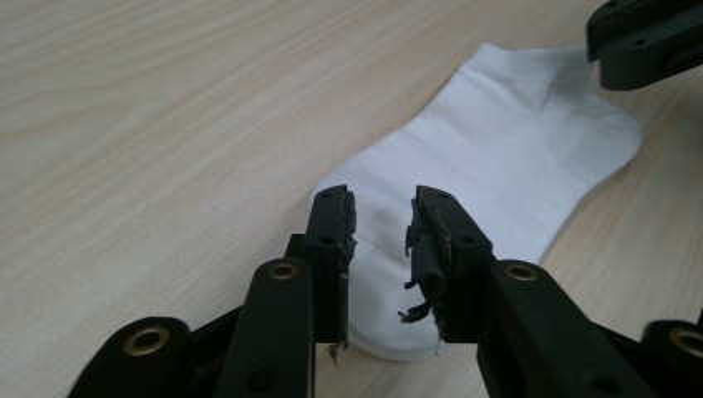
dist the spot at pixel 657,140 to the sock seen at 499,158 ... 105mm
spatial distance the spot at pixel 133,45 to the spot at pixel 673,214 ... 279mm
more remote of the spot at pixel 159,169 and the spot at pixel 133,45 ... The spot at pixel 133,45
real distance the spot at pixel 312,121 to the spot at pixel 159,169 ... 69mm
straight-line distance the spot at pixel 612,128 to the spot at pixel 136,70 ... 247mm
the sock seen at 499,158 observed depth ... 172mm
camera depth of the spot at pixel 136,70 ... 170mm
